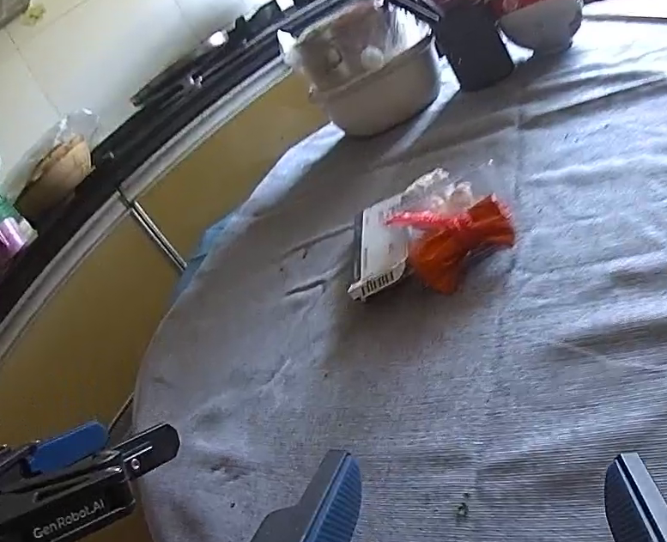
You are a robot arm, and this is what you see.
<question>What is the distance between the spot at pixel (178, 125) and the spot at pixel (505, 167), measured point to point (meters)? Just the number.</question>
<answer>0.547</answer>
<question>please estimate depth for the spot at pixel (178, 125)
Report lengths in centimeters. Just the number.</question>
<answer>77.3</answer>
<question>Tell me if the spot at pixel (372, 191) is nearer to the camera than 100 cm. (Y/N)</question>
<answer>Y</answer>
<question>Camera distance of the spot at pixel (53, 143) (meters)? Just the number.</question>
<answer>0.926</answer>
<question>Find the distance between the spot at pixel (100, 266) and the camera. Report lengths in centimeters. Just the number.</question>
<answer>69.8</answer>
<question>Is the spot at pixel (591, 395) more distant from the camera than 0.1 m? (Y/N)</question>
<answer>Y</answer>
